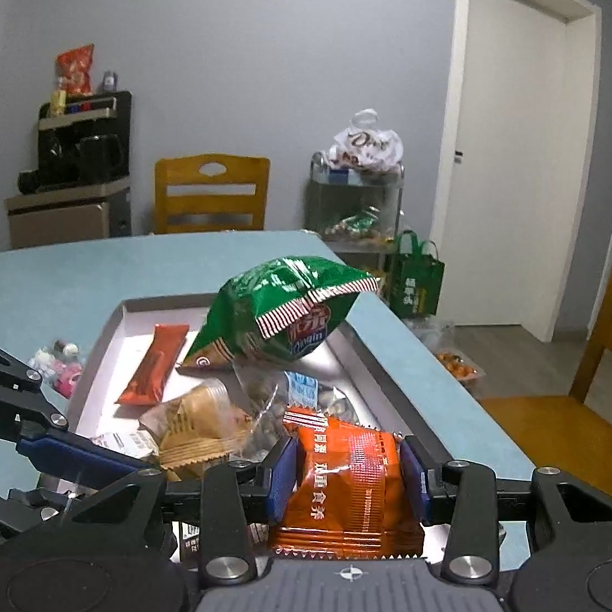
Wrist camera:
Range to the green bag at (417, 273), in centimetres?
175.6 centimetres

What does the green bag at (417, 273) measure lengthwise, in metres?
0.365 metres

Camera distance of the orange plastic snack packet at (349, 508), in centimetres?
11.8 centimetres

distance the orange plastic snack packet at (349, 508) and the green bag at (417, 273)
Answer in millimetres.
1697 millimetres

